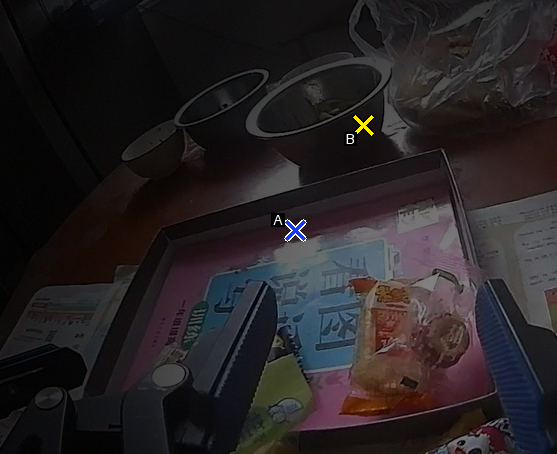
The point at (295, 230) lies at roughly 0.400 m from the camera.
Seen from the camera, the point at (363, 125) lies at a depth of 0.432 m.
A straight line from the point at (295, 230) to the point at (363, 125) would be 0.133 m long.
